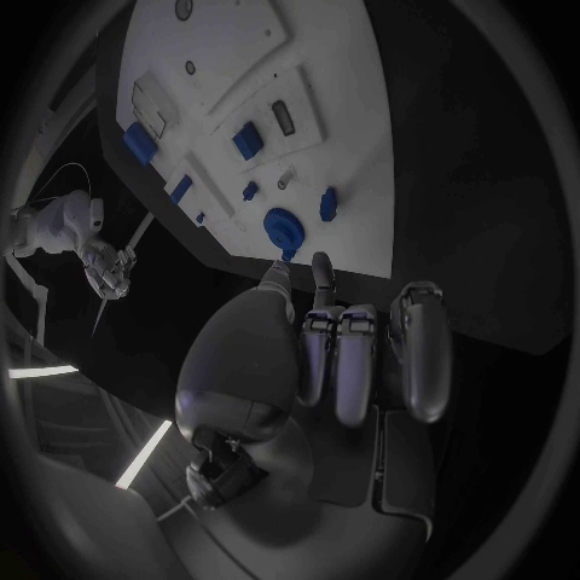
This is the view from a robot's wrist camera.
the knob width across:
4.6 cm
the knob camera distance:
20.7 cm
